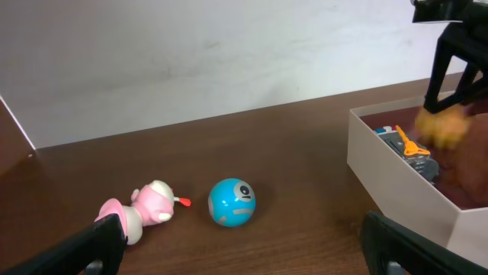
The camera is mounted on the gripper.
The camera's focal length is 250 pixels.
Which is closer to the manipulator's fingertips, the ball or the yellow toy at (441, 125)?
The ball
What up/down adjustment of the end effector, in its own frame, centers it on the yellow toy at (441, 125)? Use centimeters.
Down 4.7 centimeters
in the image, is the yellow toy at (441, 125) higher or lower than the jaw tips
Higher
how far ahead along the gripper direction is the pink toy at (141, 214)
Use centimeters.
17.2 centimeters
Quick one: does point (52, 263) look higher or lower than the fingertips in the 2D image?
Lower
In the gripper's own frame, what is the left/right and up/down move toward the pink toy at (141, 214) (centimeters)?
Left 13.3 centimeters, down 15.6 centimeters
